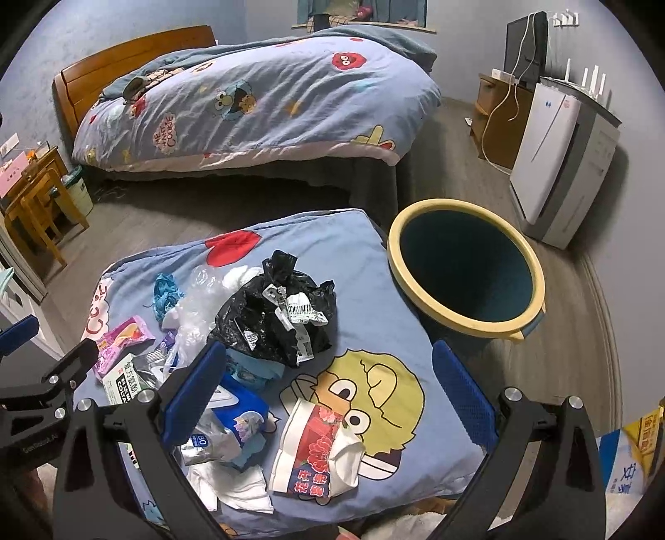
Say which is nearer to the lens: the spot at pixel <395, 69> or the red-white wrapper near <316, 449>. the red-white wrapper near <316, 449>
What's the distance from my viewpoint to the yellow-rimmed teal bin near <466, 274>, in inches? 18.6 in
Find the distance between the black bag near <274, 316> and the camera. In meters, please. 0.205 m
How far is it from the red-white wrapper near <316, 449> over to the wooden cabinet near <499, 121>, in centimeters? 150.0 cm
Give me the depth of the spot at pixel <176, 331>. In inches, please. 9.8 in
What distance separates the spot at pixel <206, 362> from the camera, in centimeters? 8.8 cm
